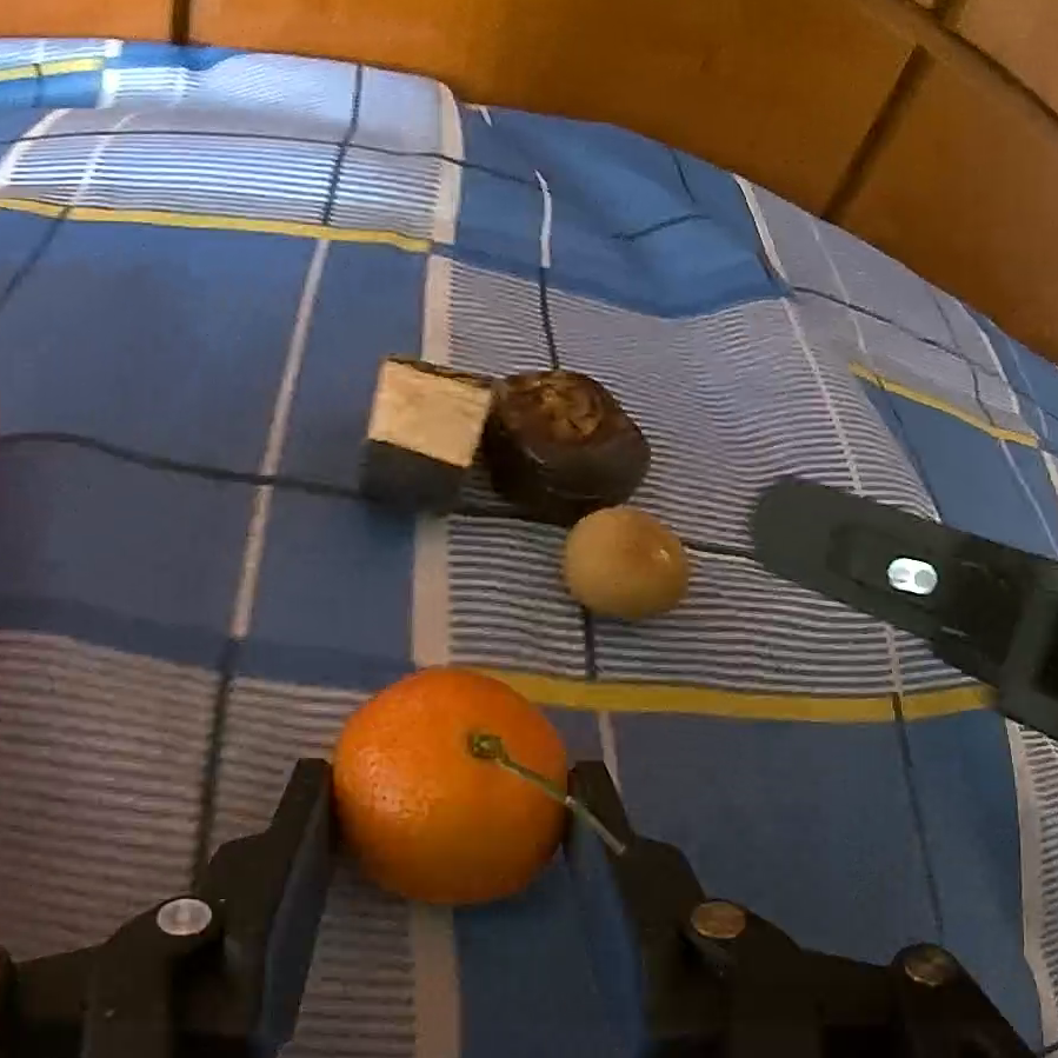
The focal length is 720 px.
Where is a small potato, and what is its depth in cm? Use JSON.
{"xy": [626, 563], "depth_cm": 15.1}
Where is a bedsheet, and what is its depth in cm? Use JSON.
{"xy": [181, 255], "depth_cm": 20.2}
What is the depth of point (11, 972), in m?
0.065
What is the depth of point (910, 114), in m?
0.294
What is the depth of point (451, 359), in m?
0.203
